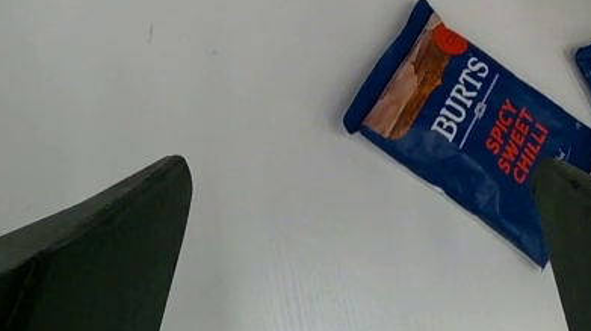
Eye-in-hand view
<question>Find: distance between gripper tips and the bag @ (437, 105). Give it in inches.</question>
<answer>11.8 inches</answer>
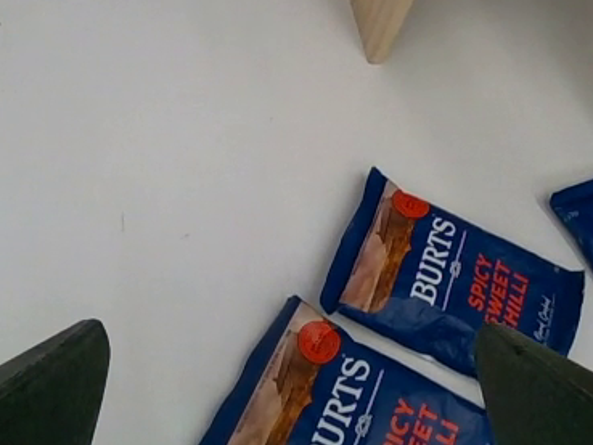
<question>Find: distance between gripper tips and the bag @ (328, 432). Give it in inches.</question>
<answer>10.1 inches</answer>
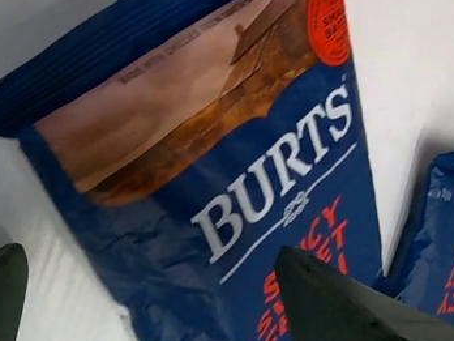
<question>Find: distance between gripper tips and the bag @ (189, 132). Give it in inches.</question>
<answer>1.6 inches</answer>
